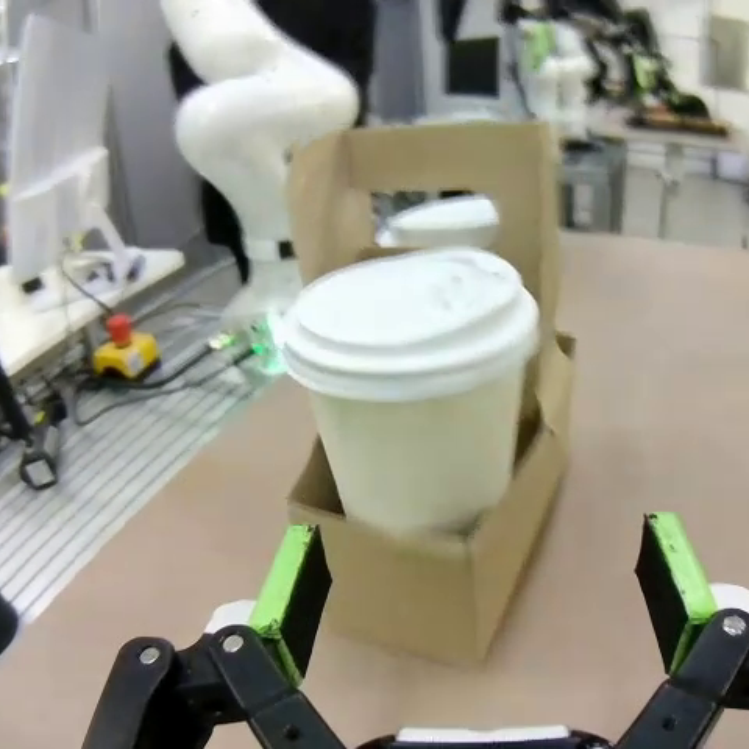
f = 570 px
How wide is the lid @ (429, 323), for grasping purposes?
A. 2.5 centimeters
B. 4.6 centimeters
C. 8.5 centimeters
C
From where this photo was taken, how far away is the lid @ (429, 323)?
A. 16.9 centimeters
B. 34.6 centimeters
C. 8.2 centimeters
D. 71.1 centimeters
A
